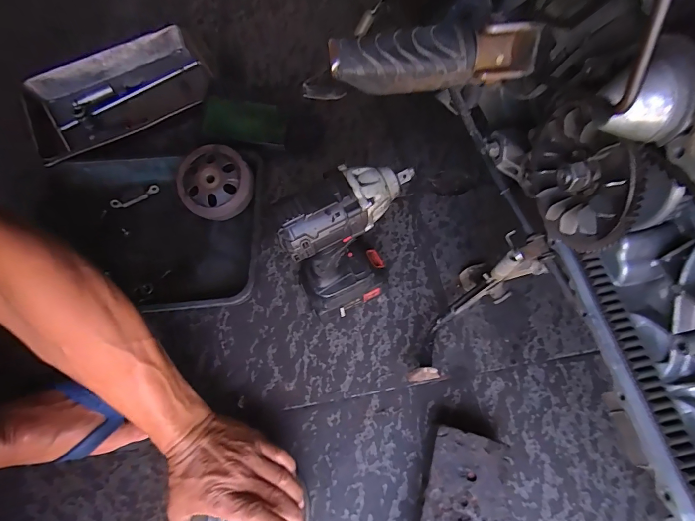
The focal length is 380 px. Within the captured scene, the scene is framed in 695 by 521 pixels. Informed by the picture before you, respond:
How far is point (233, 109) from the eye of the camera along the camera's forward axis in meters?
0.669

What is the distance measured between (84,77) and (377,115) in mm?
606

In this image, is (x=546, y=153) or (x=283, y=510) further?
(x=283, y=510)

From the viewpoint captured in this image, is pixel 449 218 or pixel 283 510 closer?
pixel 283 510

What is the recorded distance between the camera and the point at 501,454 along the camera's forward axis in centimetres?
43.1

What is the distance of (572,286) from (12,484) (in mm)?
694

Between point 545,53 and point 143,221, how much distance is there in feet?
1.990

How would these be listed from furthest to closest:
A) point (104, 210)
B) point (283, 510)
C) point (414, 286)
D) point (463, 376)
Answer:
point (104, 210), point (414, 286), point (463, 376), point (283, 510)

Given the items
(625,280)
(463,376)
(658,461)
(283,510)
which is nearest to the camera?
(658,461)

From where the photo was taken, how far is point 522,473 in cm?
45.9

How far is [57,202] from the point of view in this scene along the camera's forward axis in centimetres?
63.8

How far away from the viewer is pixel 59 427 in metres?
0.438

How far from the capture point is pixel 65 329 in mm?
312

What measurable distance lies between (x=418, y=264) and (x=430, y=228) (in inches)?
2.69

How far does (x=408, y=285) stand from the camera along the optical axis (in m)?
0.567

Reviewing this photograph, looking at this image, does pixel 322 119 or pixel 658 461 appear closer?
pixel 658 461

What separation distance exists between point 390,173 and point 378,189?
2.2cm

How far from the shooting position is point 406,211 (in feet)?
2.036

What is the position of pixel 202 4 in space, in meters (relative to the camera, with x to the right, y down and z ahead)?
(-0.342, -0.606, 0.891)

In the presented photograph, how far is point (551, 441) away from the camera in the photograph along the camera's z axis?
470 mm

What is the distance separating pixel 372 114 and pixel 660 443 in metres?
0.629

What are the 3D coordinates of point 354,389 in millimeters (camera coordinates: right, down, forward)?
(10, 174, 507)

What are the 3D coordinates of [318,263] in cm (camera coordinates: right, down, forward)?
(-3.4, 0.3, 43.6)
